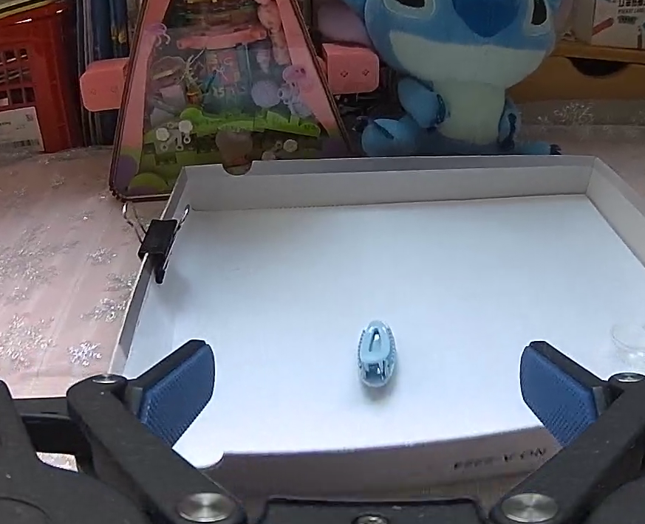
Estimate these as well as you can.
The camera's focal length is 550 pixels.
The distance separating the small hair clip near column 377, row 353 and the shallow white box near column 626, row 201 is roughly 217 millimetres.
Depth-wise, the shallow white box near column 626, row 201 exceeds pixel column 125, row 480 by 261 millimetres.
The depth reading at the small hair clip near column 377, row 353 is 244 millimetres.
